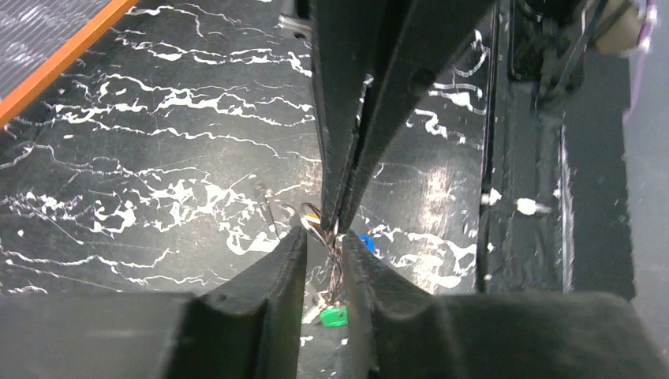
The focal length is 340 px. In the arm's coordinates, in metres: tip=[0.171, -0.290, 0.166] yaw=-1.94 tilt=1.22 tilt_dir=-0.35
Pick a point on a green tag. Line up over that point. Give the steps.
Green tag: pixel (333, 316)
Spot straight below the gripper: (331, 272)
Gap right in the picture ≈ 0.002 m
Gap up in the picture ≈ -0.036 m
Picture right, in the arm's axes = (cos(yaw), sin(yaw)) = (cos(-1.94), sin(-1.94)) = (-0.361, -0.933)
Picture up, in the arm's axes = (-sin(yaw), cos(yaw)) = (0.933, -0.361)
Move = gap right × picture right + gap up × picture up = 0.002 × (-0.361, -0.933) + (-0.036) × (0.933, -0.361) = (-0.034, 0.011) m
Target = tip + move = (0.171, -0.290) + (-0.034, 0.011) = (0.137, -0.279) m
Distance to move = √((-0.034)² + 0.011²) = 0.036 m
Lined up to begin with (within 0.02 m)? 0.036 ≥ 0.02, so no
